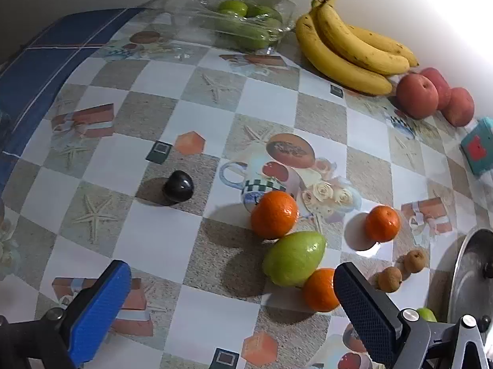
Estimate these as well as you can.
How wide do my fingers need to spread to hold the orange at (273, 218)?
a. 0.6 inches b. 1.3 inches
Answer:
b.
